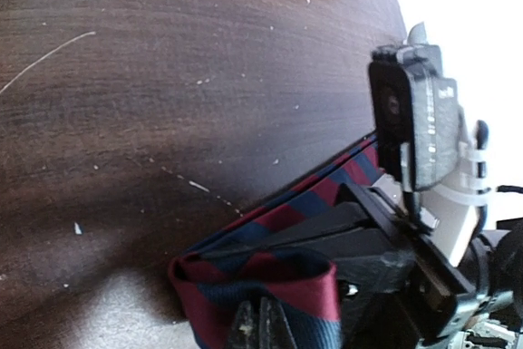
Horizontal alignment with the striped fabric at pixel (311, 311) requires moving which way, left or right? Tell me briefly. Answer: The striped fabric at pixel (311, 311)? right.
